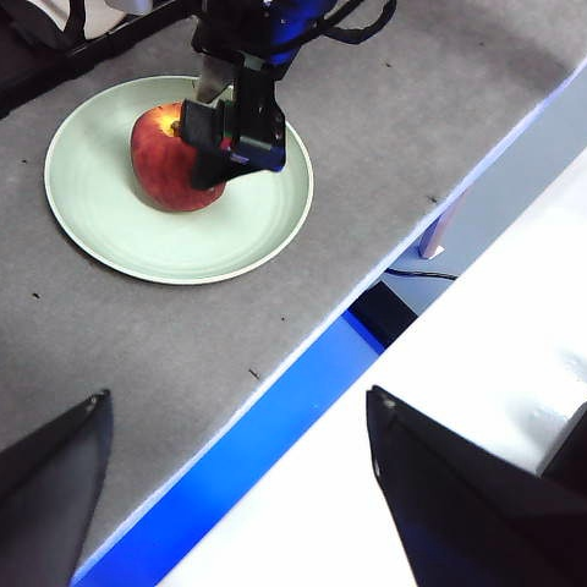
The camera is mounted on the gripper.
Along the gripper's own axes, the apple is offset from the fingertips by 5 centimeters to the left, 3 centimeters up and 27 centimeters forward.
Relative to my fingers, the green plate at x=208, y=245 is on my left.
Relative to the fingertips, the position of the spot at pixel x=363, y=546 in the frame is lower.
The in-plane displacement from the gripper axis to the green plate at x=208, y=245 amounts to 2 centimeters to the left and 4 centimeters down.
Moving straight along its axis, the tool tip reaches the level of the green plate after 28 centimeters.
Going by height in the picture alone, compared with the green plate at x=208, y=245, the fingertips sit lower.
